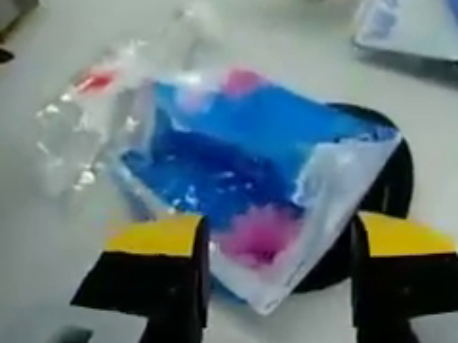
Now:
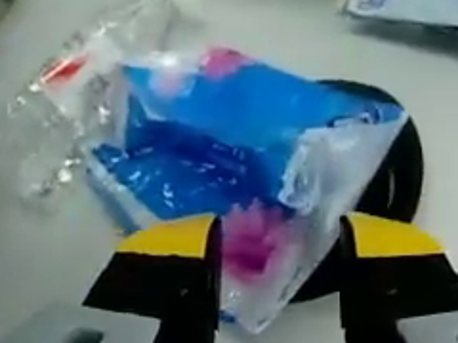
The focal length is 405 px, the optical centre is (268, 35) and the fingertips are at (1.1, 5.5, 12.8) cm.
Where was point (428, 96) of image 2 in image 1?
[426, 120]
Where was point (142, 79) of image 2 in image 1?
[169, 94]
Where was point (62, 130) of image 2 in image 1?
[89, 136]
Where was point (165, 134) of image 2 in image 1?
[188, 144]
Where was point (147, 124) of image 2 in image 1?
[172, 135]
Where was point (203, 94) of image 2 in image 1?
[223, 110]
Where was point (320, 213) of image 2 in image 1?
[324, 215]
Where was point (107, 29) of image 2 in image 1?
[137, 47]
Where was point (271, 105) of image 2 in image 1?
[286, 123]
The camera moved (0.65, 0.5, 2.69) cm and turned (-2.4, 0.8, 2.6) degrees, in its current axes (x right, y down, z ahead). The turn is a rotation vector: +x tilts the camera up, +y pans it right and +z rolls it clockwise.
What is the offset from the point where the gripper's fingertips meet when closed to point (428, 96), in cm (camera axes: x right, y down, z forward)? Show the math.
In image 1: (426, 120)
Lens distortion: too large to triangulate
Depth ≈ 17.7 cm
Right of the camera ≈ 7.4 cm
Down from the camera ≈ 2.8 cm
Offset = (right, down, depth) − fingertips = (7.4, 2.8, 17.7) − (1.1, 5.5, 12.8) = (6.3, -2.7, 4.9) cm
Is that point where the fingertips would close? no
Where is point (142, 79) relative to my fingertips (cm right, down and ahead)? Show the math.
In image 1: (169, 94)
Lens distortion: too large to triangulate
Depth ≈ 19.4 cm
Right of the camera ≈ -6.3 cm
Down from the camera ≈ 2.2 cm
Offset = (right, down, depth) − fingertips = (-6.3, 2.2, 19.4) − (1.1, 5.5, 12.8) = (-7.4, -3.3, 6.6) cm
Is that point where the fingertips would close? no
